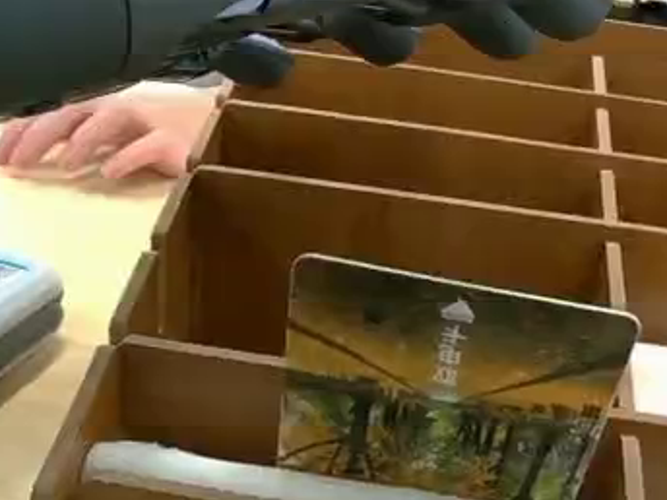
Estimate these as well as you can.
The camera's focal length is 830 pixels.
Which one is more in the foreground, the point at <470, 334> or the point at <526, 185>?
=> The point at <470, 334> is closer.
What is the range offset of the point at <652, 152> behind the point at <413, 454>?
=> Roughly 8 centimeters farther from the camera.
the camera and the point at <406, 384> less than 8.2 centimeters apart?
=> No
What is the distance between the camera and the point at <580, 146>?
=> Approximately 22 centimeters.
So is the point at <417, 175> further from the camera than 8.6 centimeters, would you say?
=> Yes
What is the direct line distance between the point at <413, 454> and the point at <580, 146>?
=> It comes to 11 centimeters.
